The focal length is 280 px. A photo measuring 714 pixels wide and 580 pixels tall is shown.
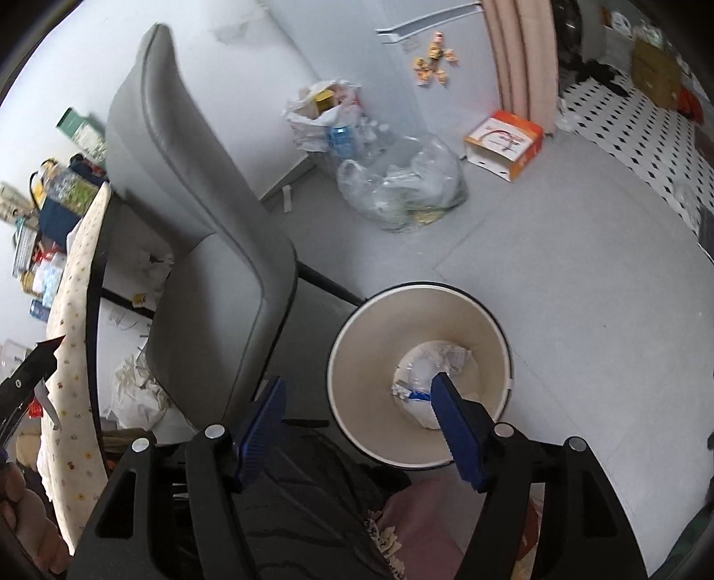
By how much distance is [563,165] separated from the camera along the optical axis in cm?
70.0

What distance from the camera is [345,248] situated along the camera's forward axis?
0.953 metres

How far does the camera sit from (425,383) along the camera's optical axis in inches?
19.76

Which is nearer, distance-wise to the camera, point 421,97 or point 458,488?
point 458,488

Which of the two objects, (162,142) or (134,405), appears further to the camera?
(134,405)

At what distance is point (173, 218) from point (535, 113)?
1.213m

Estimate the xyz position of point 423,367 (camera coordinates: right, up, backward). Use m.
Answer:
(0.128, -0.119, -0.506)

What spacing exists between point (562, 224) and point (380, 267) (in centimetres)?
62.7

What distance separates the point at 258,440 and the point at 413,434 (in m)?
0.426

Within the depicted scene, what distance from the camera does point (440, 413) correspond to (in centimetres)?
10.4

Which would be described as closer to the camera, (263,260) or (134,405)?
(263,260)

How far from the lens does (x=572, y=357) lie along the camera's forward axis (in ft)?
1.807

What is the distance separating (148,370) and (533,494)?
1720 millimetres

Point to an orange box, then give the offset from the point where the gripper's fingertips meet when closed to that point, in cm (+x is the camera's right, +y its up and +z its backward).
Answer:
(504, 138), offset (50.8, 61.7, -58.6)

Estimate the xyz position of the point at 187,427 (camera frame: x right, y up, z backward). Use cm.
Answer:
(-80.9, -57.8, -103.0)

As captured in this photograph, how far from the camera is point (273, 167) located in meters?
1.100

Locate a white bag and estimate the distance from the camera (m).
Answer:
(325, 115), 0.714 m

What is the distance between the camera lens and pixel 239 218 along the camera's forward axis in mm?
335

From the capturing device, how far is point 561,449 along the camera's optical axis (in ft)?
0.214
